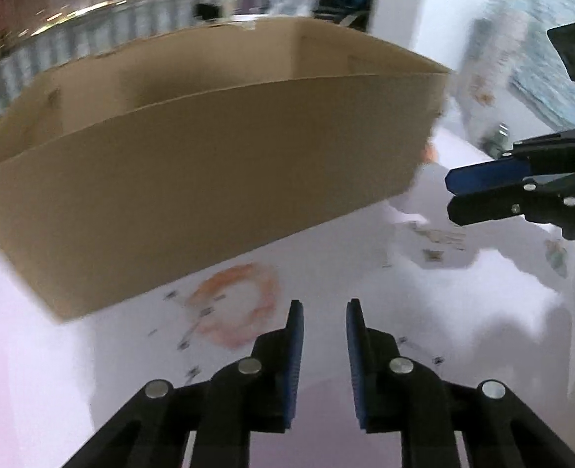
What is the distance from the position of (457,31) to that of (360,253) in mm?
1581

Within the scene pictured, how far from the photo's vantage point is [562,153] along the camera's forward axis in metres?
0.132

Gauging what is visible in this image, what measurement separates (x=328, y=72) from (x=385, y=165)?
0.152 meters

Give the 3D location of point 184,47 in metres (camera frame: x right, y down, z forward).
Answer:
(-0.119, -0.201, 0.273)

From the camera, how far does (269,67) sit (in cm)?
33.7

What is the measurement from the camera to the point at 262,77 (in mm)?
344

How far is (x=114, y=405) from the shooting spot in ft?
0.405

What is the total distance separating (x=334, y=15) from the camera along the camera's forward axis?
1386 mm

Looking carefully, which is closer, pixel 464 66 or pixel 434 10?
pixel 434 10

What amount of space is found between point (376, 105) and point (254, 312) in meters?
0.141

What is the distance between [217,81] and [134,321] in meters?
0.281

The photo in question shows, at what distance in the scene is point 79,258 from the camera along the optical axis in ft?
0.444

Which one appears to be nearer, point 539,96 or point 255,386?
point 255,386

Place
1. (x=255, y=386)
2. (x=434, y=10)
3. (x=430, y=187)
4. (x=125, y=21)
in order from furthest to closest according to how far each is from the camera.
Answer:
(x=125, y=21)
(x=434, y=10)
(x=430, y=187)
(x=255, y=386)

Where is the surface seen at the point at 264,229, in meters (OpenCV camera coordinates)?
(-0.014, -0.003, 0.193)

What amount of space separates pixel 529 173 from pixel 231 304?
0.668ft

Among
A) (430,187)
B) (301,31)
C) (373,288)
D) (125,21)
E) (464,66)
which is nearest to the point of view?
(373,288)

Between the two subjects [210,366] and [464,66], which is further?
[464,66]

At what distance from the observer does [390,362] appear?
0.247 feet

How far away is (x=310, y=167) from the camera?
176 millimetres

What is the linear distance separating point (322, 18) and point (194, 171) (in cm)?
172.1

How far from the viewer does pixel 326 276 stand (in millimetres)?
187

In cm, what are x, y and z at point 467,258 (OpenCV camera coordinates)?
(13.5, 1.8, 20.0)
